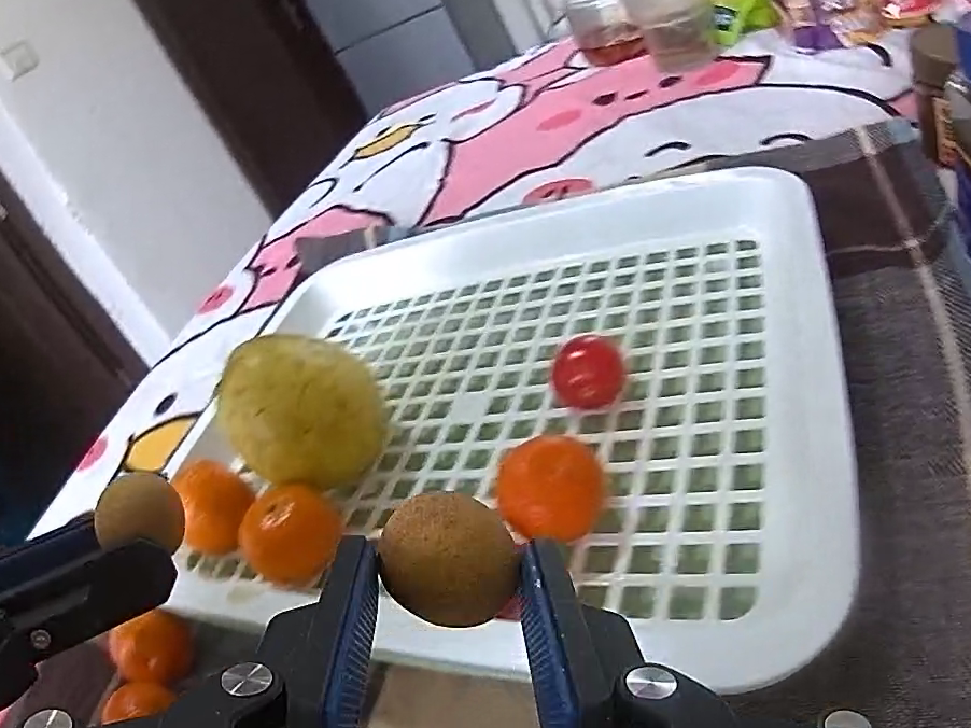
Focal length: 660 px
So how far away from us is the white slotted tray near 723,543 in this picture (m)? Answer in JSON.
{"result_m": 0.191}

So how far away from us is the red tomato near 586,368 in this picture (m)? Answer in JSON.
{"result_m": 0.250}

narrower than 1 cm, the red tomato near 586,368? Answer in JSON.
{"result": false}

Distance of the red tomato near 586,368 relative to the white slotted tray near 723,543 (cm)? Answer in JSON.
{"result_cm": 8.8}

